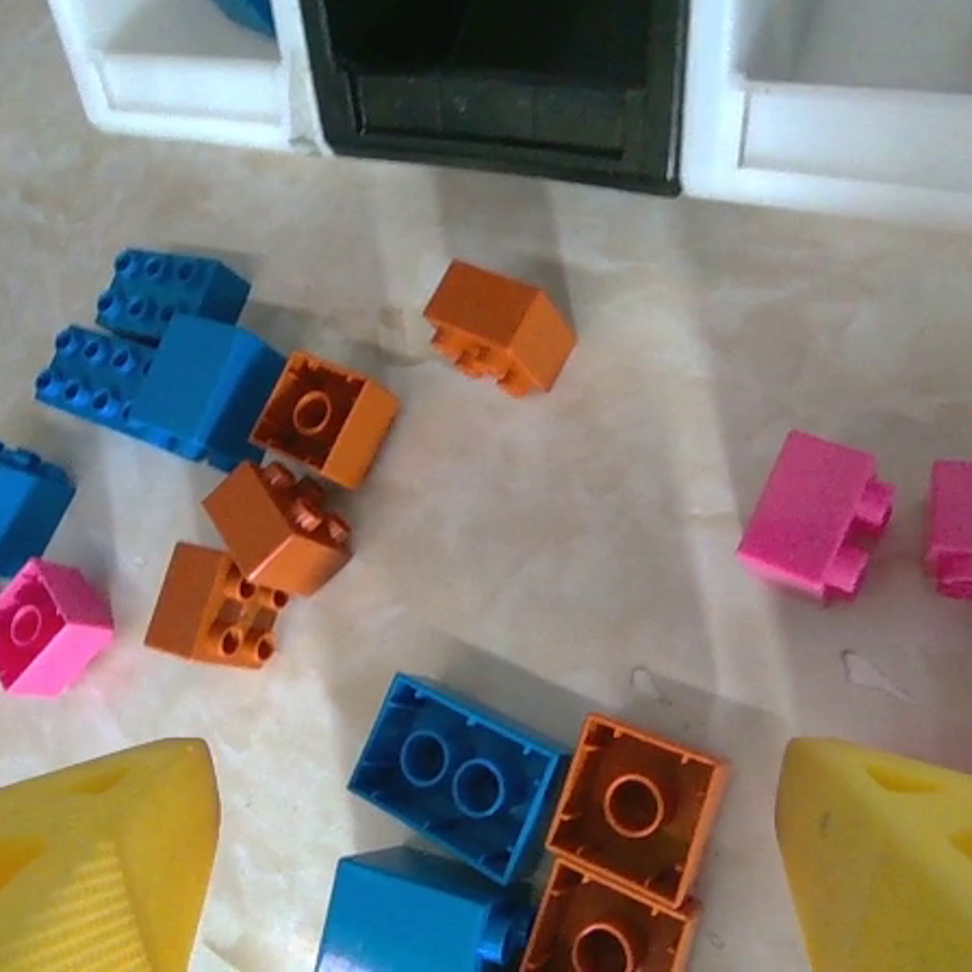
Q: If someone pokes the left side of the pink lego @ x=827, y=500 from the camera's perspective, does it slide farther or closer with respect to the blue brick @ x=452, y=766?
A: farther
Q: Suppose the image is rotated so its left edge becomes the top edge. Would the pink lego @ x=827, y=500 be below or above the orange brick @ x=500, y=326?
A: below
